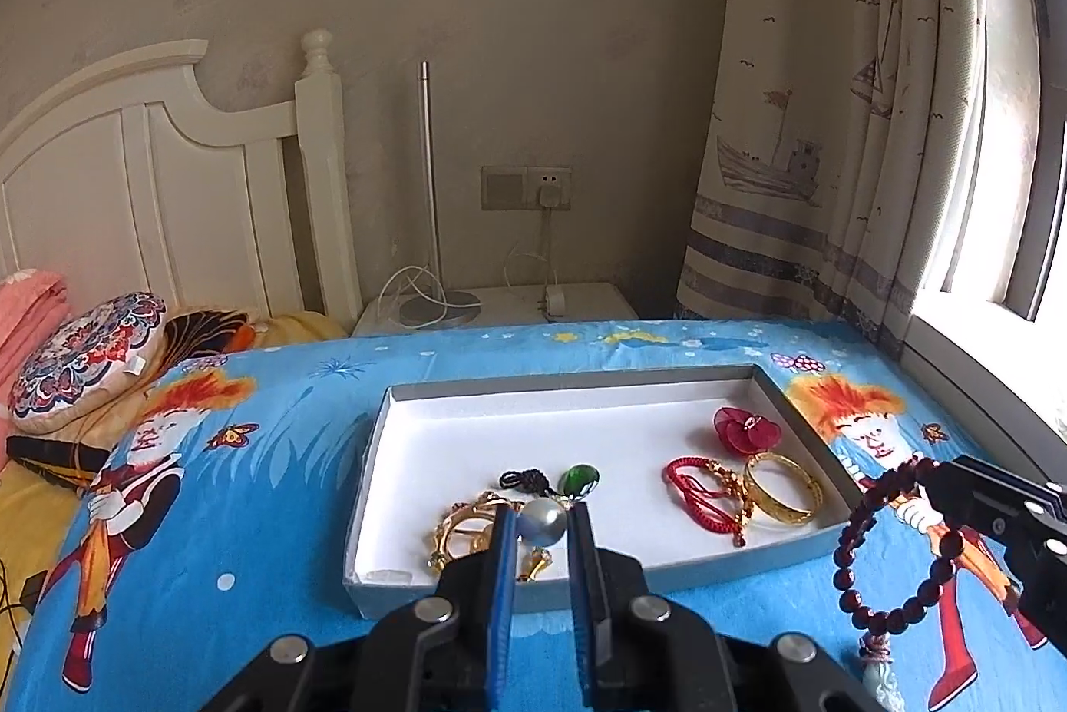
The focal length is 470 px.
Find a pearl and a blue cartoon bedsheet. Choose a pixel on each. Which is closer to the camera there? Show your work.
Pearl: at (542, 520), depth ≈ 12.1 cm
Blue cartoon bedsheet: at (205, 544), depth ≈ 24.0 cm
Comparison: 12.1 < 24.0
Closer to the camera: pearl
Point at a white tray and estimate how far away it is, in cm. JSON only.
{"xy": [444, 443], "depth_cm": 32.6}
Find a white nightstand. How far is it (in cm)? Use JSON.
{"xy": [589, 301], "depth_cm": 89.7}
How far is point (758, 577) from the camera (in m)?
0.235
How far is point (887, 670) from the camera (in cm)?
16.3
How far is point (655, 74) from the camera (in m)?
0.754
